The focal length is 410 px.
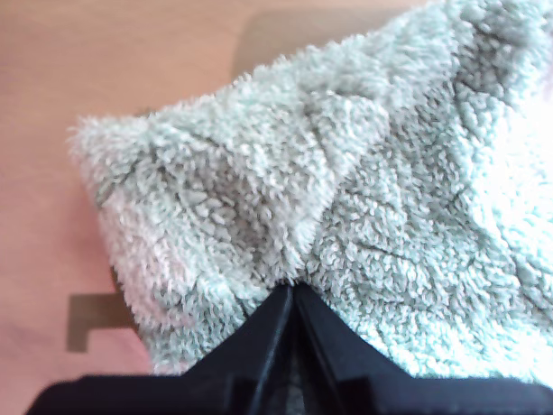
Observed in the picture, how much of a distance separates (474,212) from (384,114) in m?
0.039

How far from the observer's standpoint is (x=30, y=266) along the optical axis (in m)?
0.123

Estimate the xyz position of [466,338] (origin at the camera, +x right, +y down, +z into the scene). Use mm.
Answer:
(56, 39, 120)

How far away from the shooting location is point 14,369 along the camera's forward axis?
0.123m

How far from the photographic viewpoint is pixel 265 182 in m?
0.113

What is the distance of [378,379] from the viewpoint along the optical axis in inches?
2.22

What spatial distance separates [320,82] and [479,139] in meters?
0.048

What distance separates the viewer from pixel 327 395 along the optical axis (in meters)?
0.080

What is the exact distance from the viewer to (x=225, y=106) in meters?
0.119

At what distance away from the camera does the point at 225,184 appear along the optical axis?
0.377 ft

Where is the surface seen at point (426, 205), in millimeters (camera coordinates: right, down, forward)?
(44, -1, 119)

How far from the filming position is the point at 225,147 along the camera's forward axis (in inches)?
4.46

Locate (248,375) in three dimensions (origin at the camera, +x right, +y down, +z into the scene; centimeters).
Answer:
(-0.5, 3.1, 7.6)

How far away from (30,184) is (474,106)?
13.1 centimetres

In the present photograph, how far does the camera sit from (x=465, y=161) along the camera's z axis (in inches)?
4.56

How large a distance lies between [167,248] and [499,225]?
95mm

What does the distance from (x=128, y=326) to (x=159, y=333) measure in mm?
13

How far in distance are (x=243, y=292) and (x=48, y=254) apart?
0.059 meters
